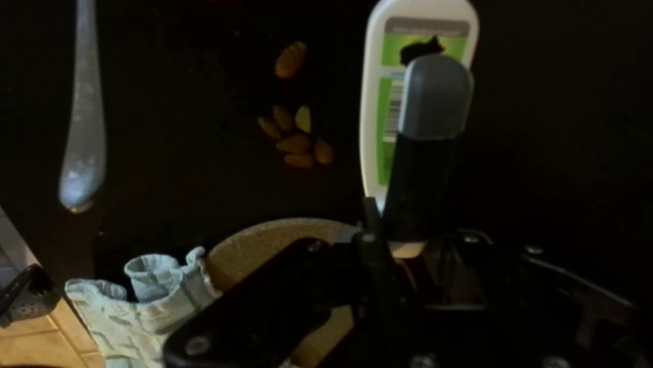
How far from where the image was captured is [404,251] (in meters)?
0.153

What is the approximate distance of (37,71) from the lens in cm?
20.2

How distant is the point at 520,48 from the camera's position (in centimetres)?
21.0

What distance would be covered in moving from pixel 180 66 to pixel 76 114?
0.092 meters

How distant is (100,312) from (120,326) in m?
0.016

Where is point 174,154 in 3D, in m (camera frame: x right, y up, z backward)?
(-0.095, 0.019, -0.230)

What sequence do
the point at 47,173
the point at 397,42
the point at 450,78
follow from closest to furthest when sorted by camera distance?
1. the point at 450,78
2. the point at 397,42
3. the point at 47,173

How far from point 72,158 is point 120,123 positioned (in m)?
0.110

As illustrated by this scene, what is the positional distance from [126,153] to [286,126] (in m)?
0.099

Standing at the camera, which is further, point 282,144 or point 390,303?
point 282,144

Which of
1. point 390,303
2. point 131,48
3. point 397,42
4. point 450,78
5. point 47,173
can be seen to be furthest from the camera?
point 47,173

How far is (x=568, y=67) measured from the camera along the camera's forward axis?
0.216 m

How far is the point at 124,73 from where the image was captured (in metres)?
0.204

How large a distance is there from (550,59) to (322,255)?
18.4 cm

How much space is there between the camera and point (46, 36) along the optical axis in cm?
19.3

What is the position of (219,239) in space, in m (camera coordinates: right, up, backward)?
(-0.078, -0.038, -0.264)

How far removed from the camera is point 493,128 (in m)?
0.233

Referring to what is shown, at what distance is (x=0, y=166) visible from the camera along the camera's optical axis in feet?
0.750

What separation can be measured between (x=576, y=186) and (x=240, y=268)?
0.240 m

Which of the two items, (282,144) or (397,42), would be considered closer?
(397,42)

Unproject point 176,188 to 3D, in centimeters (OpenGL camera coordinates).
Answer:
(-9.8, -0.2, -24.2)

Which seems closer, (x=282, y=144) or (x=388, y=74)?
(x=388, y=74)

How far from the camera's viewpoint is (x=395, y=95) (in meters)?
0.149
